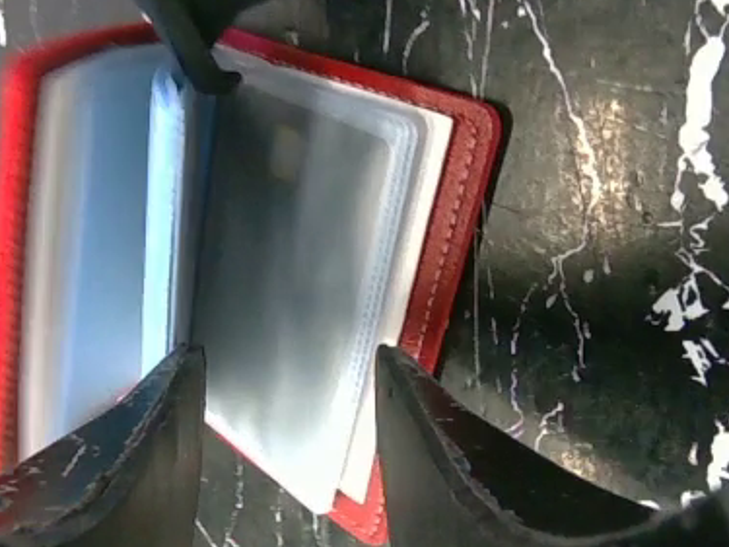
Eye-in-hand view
### Along the viewing direction, how far away is pixel column 372, row 117? Use centimeters.
about 15.3 centimetres

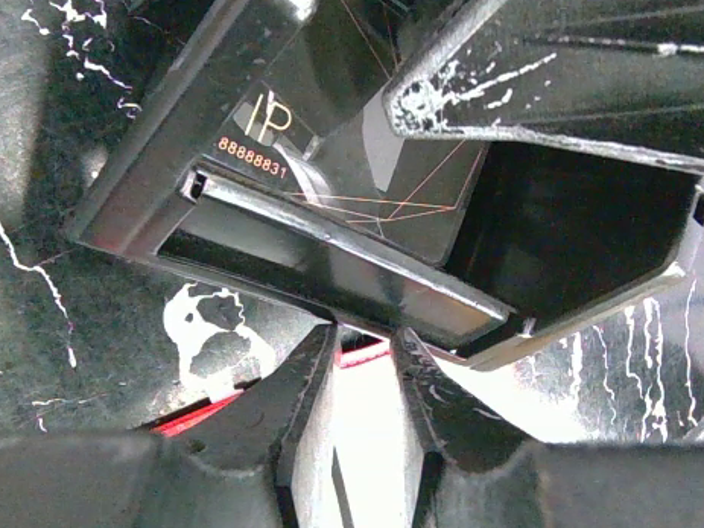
### Along the viewing direction, how far away is pixel column 250, row 197? Use centimeters.
about 10.9 centimetres

